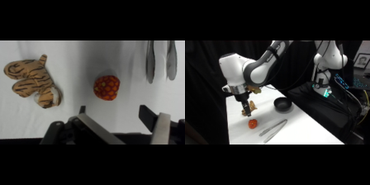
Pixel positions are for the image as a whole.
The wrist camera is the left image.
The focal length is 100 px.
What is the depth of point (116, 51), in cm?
26.2
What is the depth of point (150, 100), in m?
0.31
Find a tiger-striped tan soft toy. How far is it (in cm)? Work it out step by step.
Pixel: (33, 81)
Edge pixels: (24, 60), (42, 106)
Span in the image = √((42 − 24)² + (106 − 60)²) = 49 px
True span ≈ 11.3 cm
Distance from the camera = focal length × true span ÷ span in the image = 100 × 11.3 ÷ 49 = 23.1 cm
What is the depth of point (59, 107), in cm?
30.8
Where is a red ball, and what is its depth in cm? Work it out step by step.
Pixel: (107, 88)
Edge pixels: (93, 88), (118, 88)
Span in the image = 118 − 93 = 25 px
True span ≈ 6.3 cm
Distance from the camera = focal length × true span ÷ span in the image = 100 × 6.3 ÷ 25 = 25.2 cm
